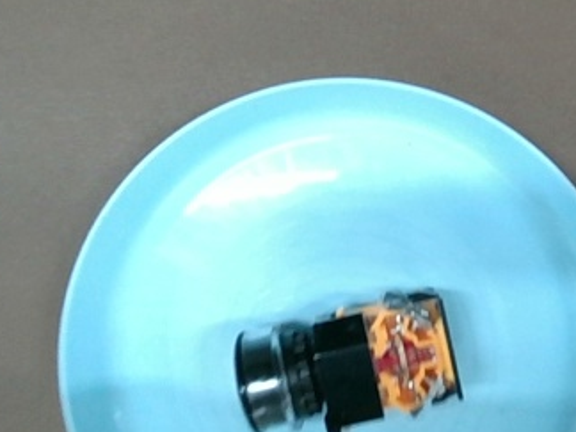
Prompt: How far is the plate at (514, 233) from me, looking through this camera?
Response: Close to 21.9 centimeters.

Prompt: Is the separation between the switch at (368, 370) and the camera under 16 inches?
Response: yep

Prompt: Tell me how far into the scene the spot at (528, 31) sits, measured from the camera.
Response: Around 22.4 centimeters.

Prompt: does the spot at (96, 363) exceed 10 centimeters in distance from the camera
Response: yep

